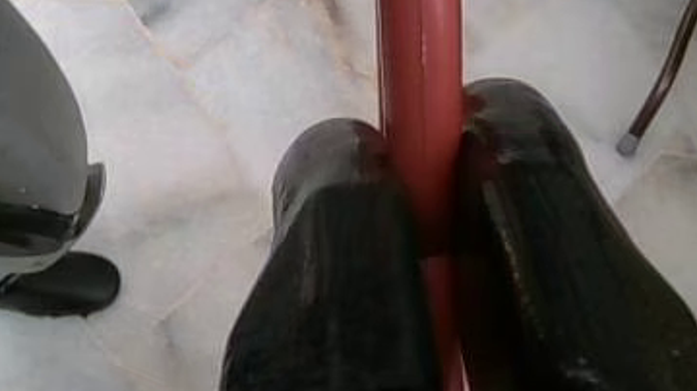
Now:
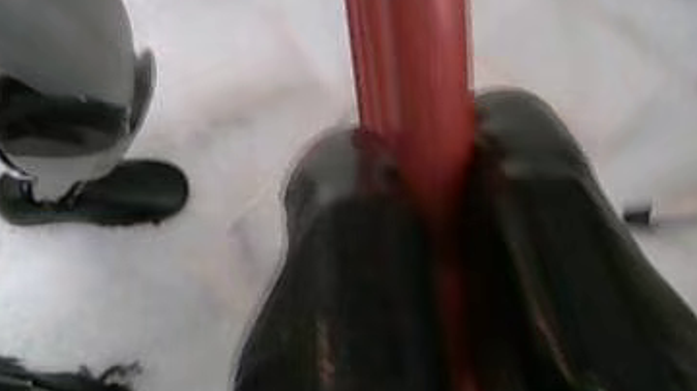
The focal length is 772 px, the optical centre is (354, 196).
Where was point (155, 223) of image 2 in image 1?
[84, 316]
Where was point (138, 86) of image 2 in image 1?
[87, 197]
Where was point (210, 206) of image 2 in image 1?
[140, 301]
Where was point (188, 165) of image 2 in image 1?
[122, 261]
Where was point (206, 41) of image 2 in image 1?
[151, 143]
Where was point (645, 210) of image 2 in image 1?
hidden
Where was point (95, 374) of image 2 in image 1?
out of view
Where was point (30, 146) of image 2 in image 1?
out of view
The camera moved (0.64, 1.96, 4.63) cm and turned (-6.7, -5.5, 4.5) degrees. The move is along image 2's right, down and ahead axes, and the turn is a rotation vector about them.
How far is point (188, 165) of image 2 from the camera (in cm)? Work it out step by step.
Match in image 1: (122, 261)
Lens distortion: small
Corrected for the turn = (122, 261) rotated by (6.7, 5.5, -4.5) degrees = (204, 185)
Parallax in y = 185 - 165 = 20 px
Pixels from centre = 185 - 196 = -11 px
Depth = (focal length * move down - pixels from centre * move ahead) / parallax = (772 * 1.96 - (-11) * 4.63) / 20 = (1513.12 - (-50.93)) / 20 = 1564.05 / 20 = 78.2 cm
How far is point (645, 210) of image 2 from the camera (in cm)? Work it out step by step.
Match in image 1: hidden, so can't triangulate
Depth by eye ≈ 86.2 cm
